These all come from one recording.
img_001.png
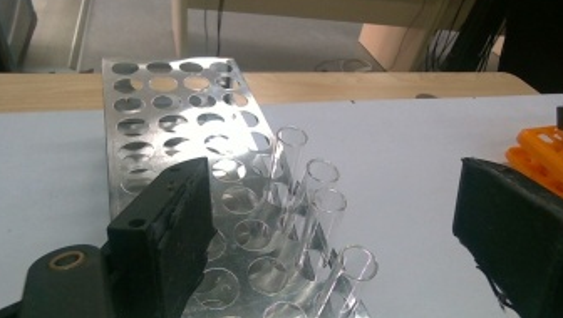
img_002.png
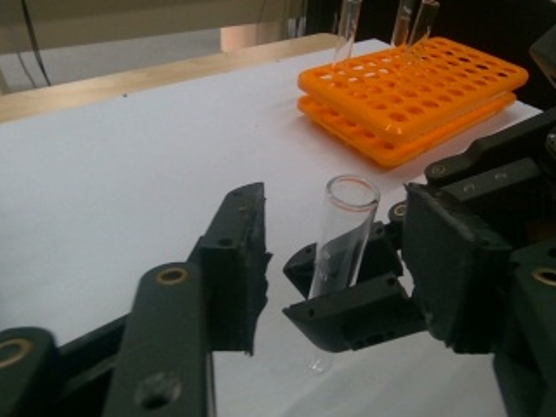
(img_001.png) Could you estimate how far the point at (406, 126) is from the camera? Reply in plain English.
The photo places the point at (406, 126) at a depth of 416 mm.

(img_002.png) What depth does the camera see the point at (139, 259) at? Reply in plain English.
Looking through the camera, the point at (139, 259) is about 239 mm away.

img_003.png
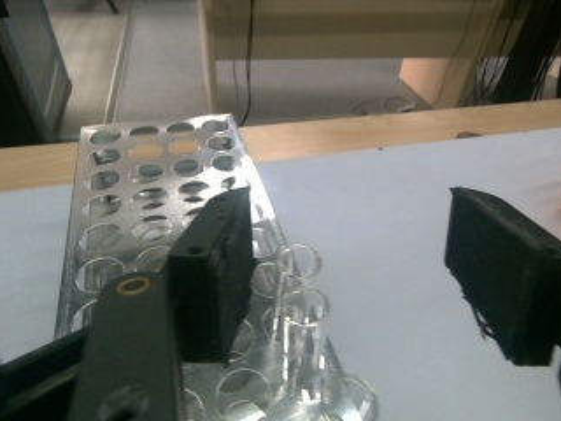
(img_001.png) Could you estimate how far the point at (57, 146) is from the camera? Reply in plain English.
The point at (57, 146) appears at a camera distance of 306 mm.

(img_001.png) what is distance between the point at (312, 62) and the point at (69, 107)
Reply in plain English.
The 3D distance between the point at (312, 62) and the point at (69, 107) comes to 1766 mm.

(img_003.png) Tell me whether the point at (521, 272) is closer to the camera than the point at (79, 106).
Yes

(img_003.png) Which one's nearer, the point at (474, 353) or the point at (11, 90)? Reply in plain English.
When the point at (474, 353) and the point at (11, 90) are compared by distance to the camera, the closer is the point at (474, 353).

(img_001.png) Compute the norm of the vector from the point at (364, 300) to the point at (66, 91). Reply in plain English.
Taking depth into account, the point at (364, 300) and the point at (66, 91) are 365 mm apart.

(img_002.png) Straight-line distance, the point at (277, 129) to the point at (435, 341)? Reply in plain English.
A string stretched from the point at (277, 129) to the point at (435, 341) would measure 235 mm.

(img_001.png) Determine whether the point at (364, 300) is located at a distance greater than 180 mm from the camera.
Yes

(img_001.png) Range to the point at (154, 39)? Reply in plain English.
From the lens, the point at (154, 39) is about 1930 mm away.

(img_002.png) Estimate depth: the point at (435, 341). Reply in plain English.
The point at (435, 341) has a depth from the camera of 207 mm.

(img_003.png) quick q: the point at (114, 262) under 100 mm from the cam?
No

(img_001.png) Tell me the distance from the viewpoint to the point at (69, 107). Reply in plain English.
The point at (69, 107) sits 376 mm from the camera.

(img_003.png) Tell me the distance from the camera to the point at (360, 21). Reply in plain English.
Measured from the camera, the point at (360, 21) is 1414 mm away.

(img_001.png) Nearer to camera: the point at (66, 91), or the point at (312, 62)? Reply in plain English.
Measured from the camera, the closer of the point at (66, 91) and the point at (312, 62) is the point at (66, 91).

